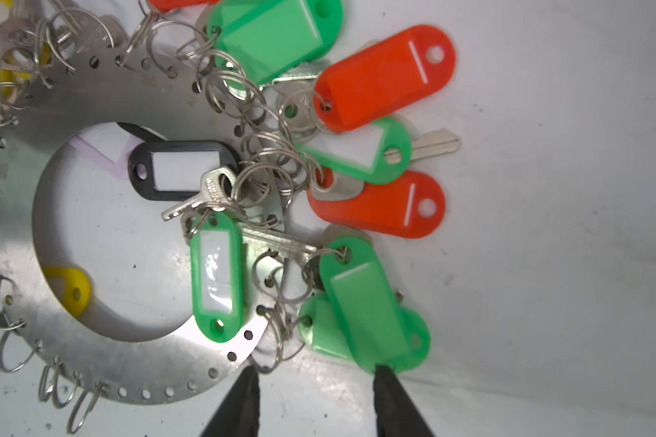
- If this photo were flipped horizontally, left to right, would the green plastic tag near (387, 336) be on the left or right side of the green-tagged key near (286, 31)?
1) left
2) right
- 1)
- Suppose the green plastic tag near (387, 336) is pushed on its right side, camera view. Does it slide toward the green-tagged key near (286, 31)?
1) yes
2) no
- 1)
- If this photo were flipped upside down, would the green-tagged key near (286, 31) appear above the green plastic tag near (387, 336)?
1) yes
2) no
- 2)
